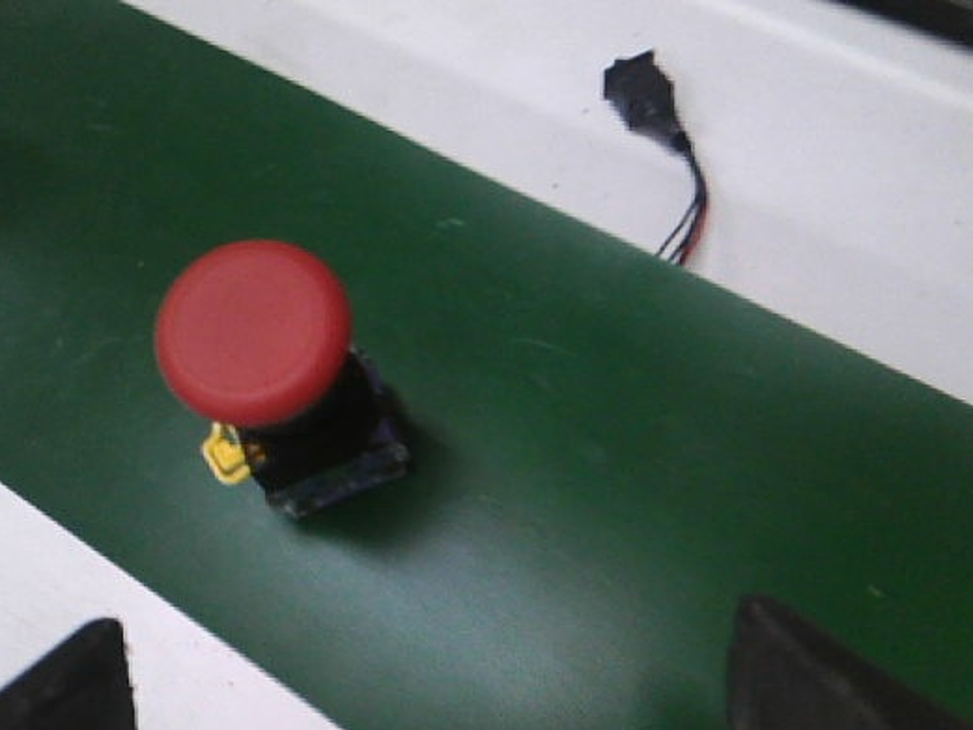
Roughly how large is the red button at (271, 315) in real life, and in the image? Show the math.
Real size ≈ 3.8 cm
Endpoints: (185, 401), (324, 263)
Size in the image = √((324 - 185)² + (401 - 263)²) = 196 px
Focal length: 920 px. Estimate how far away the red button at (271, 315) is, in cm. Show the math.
Depth = focal length × real size / size in the image = 920 × 3.8 / 196 = 17.8 cm
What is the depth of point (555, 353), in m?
0.242
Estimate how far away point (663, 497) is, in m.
0.226
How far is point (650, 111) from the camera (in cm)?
34.2
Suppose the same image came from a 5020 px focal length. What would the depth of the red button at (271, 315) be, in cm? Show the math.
Depth = focal length × real size / size in the image = 5020 × 3.8 / 196 = 97.3 cm
